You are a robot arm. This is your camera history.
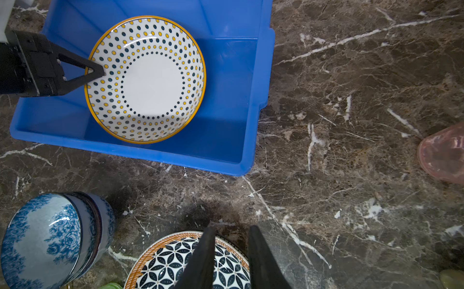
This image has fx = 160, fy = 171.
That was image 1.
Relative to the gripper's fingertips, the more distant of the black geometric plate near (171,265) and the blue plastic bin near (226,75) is the blue plastic bin.
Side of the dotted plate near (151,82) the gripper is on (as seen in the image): right
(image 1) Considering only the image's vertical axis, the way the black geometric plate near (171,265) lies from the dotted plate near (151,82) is down.
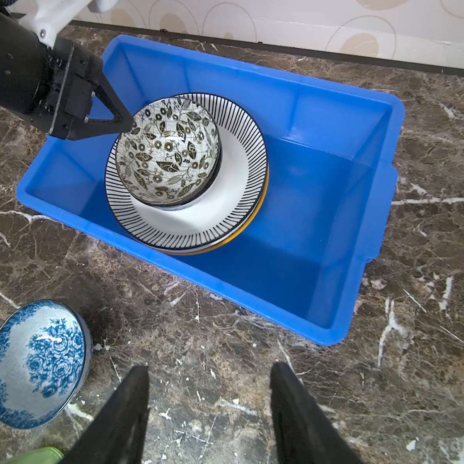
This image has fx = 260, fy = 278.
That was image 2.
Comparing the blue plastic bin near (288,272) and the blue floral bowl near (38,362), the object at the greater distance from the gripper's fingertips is the blue floral bowl.
